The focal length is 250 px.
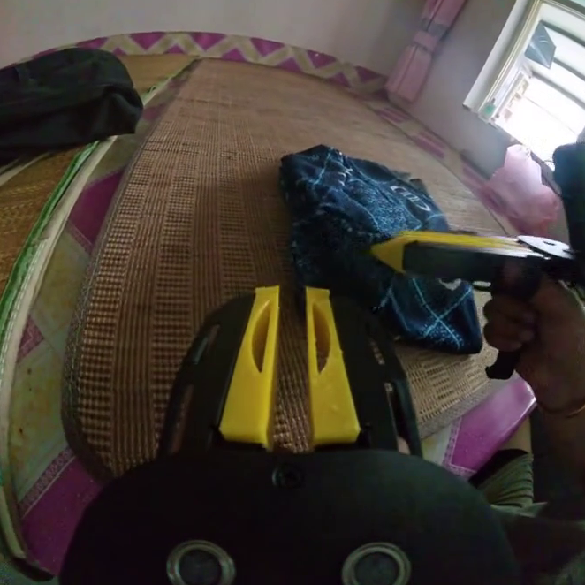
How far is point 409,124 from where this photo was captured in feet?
4.622

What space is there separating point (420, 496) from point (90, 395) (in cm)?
26.1

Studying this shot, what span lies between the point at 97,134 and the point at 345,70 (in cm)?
230.7

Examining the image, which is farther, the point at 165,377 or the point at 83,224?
the point at 83,224

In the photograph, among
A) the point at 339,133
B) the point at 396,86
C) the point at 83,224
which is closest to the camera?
the point at 83,224

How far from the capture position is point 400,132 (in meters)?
1.105

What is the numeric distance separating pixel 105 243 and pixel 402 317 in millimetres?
385

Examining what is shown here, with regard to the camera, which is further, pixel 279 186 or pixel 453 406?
pixel 279 186

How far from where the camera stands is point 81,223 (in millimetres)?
293

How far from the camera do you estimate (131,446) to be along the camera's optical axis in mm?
166

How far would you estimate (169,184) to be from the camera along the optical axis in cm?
36.6

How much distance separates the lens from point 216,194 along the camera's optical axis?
1.264 feet

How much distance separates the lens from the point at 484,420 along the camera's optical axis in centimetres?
28.2

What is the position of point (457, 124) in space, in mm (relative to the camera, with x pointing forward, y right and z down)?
(1402, 1274, -1300)

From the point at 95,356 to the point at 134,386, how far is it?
53 mm

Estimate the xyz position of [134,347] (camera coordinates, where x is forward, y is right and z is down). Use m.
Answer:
(0.219, -0.159, 0.056)

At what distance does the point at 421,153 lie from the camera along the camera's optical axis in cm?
94.8

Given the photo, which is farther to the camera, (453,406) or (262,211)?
(262,211)

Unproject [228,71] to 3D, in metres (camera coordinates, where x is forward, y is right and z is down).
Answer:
(1.079, -0.383, -1.285)

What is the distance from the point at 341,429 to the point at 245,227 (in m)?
0.338

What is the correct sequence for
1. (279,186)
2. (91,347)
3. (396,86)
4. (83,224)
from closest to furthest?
(91,347), (83,224), (279,186), (396,86)

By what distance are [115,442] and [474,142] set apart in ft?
7.415

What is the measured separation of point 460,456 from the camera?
0.792 feet
